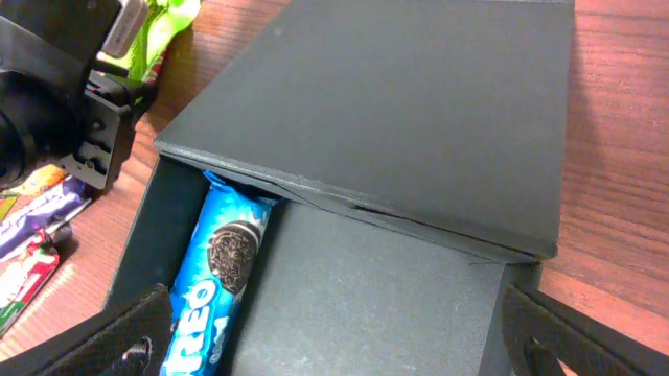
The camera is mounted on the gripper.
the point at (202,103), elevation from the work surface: 6.4 centimeters.
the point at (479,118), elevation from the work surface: 4.6 centimeters.
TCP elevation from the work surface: 12.6 centimeters.
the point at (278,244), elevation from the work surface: 0.0 centimeters.
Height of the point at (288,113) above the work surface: 5.8 centimeters.
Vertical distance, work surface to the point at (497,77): 3.0 centimeters.
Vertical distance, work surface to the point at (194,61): 0.0 centimeters.
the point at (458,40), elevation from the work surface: 1.8 centimeters.
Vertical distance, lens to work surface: 22.1 centimeters.
